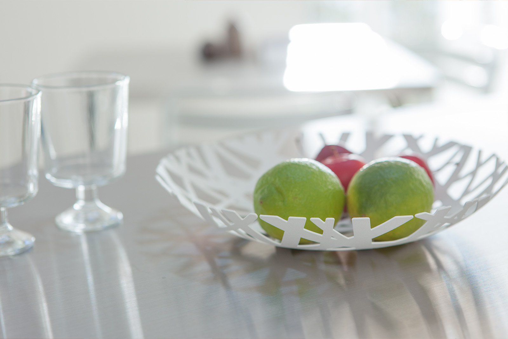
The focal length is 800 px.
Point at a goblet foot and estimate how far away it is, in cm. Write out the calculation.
Pixel: (89, 217)
Edge pixels: (55, 220), (123, 215)
Size in pixels = sqrt((123 - 55)^2 + (220 - 215)^2) = 68 px
Physical size ≈ 5.4 cm
Distance = focal length * physical size / size in pixels = 800 * 5.4 / 68 = 63.5 cm
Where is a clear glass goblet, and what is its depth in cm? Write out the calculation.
Pixel: (85, 142)
Edge pixels: (82, 71), (88, 230)
Size in pixels = sqrt((88 - 82)^2 + (230 - 71)^2) = 159 px
Physical size ≈ 12.5 cm
Distance = focal length * physical size / size in pixels = 800 * 12.5 / 159 = 62.9 cm
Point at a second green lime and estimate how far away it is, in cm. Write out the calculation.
Pixel: (298, 194)
Edge pixels: (253, 198), (343, 190)
Size in pixels = sqrt((343 - 253)^2 + (198 - 190)^2) = 90 px
Physical size ≈ 6.2 cm
Distance = focal length * physical size / size in pixels = 800 * 6.2 / 90 = 55.1 cm
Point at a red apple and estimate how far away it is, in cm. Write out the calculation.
Pixel: (344, 166)
Edge pixels: (321, 162), (362, 166)
Size in pixels = sqrt((362 - 321)^2 + (166 - 162)^2) = 41 px
Physical size ≈ 3.2 cm
Distance = focal length * physical size / size in pixels = 800 * 3.2 / 41 = 62.4 cm
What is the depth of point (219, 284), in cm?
53.4
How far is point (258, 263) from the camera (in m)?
0.558
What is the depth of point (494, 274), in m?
0.533
